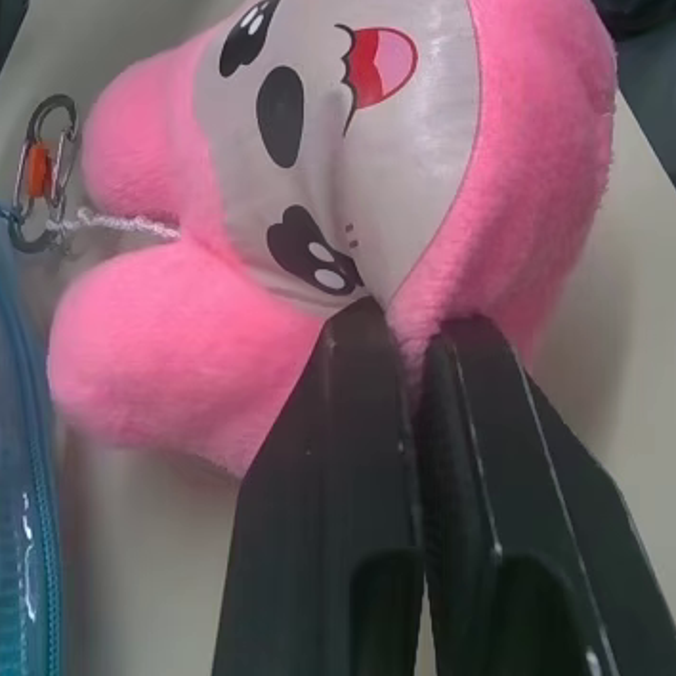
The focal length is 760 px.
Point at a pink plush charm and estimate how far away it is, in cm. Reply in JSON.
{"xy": [390, 132], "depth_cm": 8.8}
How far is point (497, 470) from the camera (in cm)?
6.4
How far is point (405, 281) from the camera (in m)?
0.083
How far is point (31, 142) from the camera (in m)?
0.178
